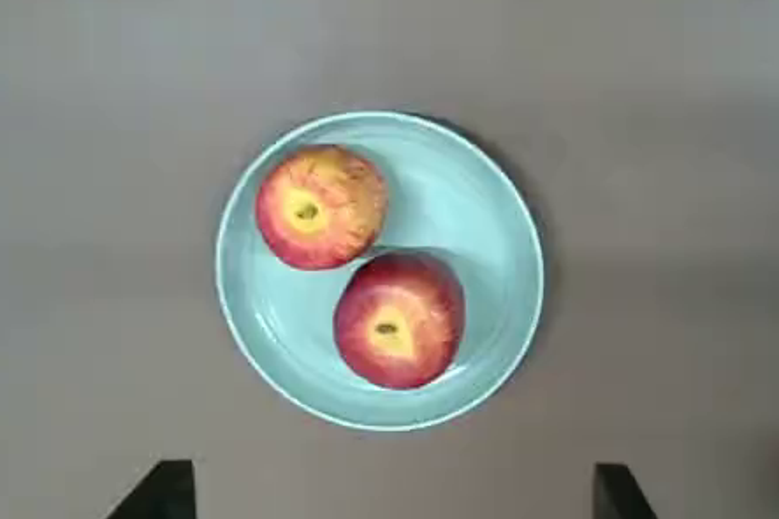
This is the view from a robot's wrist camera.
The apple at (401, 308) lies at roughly thirty-seven centimetres from the camera.
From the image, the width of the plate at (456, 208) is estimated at twenty centimetres.
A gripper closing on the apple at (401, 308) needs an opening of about seven centimetres.
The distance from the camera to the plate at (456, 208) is forty-one centimetres.
